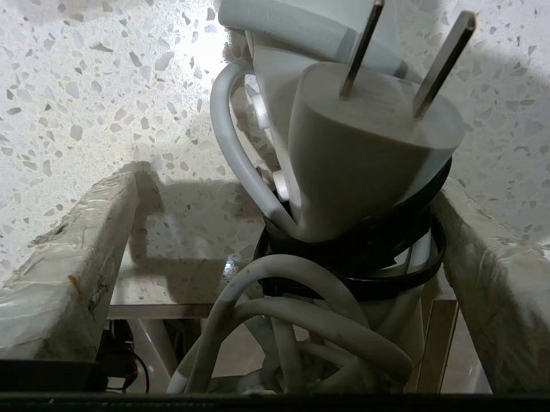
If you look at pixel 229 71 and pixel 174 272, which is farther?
pixel 174 272

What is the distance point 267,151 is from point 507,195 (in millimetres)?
88

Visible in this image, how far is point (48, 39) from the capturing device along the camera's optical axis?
110 millimetres

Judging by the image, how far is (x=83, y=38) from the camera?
11.1 centimetres

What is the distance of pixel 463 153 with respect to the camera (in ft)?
0.430

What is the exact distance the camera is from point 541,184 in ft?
0.449

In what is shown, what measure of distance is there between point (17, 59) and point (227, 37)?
6.8 centimetres

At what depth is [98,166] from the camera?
0.415 ft

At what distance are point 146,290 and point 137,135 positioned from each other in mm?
64

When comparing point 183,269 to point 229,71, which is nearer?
point 229,71

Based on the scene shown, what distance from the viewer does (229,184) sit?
13.1 cm

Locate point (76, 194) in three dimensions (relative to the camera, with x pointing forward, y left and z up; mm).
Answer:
(130, 73, 4)

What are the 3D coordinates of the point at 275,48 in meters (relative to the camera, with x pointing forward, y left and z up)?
(0.094, 0.000, 0.040)

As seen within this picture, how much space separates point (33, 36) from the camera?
110mm

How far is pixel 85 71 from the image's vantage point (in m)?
0.115

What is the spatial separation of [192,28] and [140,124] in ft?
0.115

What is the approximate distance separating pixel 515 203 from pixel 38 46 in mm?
171

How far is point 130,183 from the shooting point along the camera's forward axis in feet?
0.379

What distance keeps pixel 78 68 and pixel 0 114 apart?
0.033m

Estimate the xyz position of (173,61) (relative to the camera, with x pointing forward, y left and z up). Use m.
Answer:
(0.115, 0.032, 0.046)
